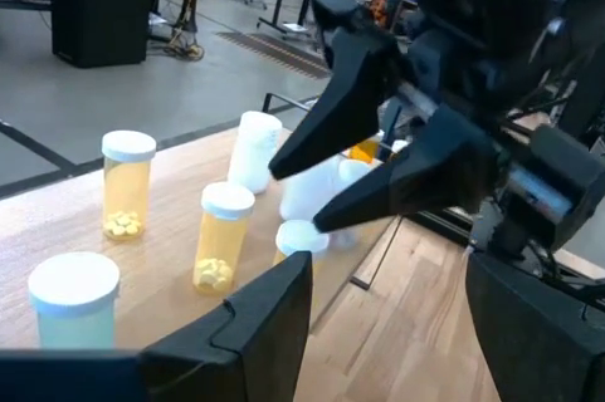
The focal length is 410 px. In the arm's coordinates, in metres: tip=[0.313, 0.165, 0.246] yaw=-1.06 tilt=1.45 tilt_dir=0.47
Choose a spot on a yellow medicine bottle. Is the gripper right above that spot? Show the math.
Yellow medicine bottle: pixel (299, 238)
Spot straight below the gripper: below the picture
Gap right in the picture: about -0.025 m
Gap up in the picture: about 0.088 m
Picture right, in the arm's axes = (cos(yaw), sin(yaw)) = (cos(-1.06), sin(-1.06)) = (0.489, -0.872)
Picture up, in the arm's axes = (-sin(yaw), cos(yaw)) = (0.872, 0.489)
Move = gap right * picture right + gap up * picture up = -0.025 * (0.489, -0.872) + 0.088 * (0.872, 0.489) = (0.065, 0.065) m
Target = tip + move = (0.313, 0.165) + (0.065, 0.065) = (0.378, 0.230) m
Distance to move = sqrt(0.065^2 + 0.065^2) = 0.092 m
Lined up (within 0.02 m)? 0.092 >= 0.02, so no
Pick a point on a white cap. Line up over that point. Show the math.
White cap: pixel (73, 282)
Spot straight below the gripper: below the picture
Gap right in the picture: about -0.096 m
Gap up in the picture: about 0.021 m
Picture right, in the arm's axes = (cos(yaw), sin(yaw)) = (cos(-1.06), sin(-1.06)) = (0.489, -0.872)
Picture up, in the arm's axes = (-sin(yaw), cos(yaw)) = (0.872, 0.489)
Move = gap right * picture right + gap up * picture up = -0.096 * (0.489, -0.872) + 0.021 * (0.872, 0.489) = (-0.029, 0.094) m
Target = tip + move = (0.313, 0.165) + (-0.029, 0.094) = (0.284, 0.259) m
Distance to move = sqrt((-0.029)^2 + 0.094^2) = 0.098 m
Already lined up (within 0.02 m)? 0.098 >= 0.02, so no
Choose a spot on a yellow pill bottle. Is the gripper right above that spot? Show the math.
Yellow pill bottle: pixel (227, 199)
Spot straight below the gripper: below the picture
Gap right in the picture: about -0.067 m
Gap up in the picture: about 0.099 m
Picture right, in the arm's axes = (cos(yaw), sin(yaw)) = (cos(-1.06), sin(-1.06)) = (0.489, -0.872)
Picture up, in the arm's axes = (-sin(yaw), cos(yaw)) = (0.872, 0.489)
Move = gap right * picture right + gap up * picture up = -0.067 * (0.489, -0.872) + 0.099 * (0.872, 0.489) = (0.054, 0.107) m
Target = tip + move = (0.313, 0.165) + (0.054, 0.107) = (0.367, 0.272) m
Distance to move = sqrt(0.054^2 + 0.107^2) = 0.120 m
Lined up (within 0.02 m)? 0.120 >= 0.02, so no
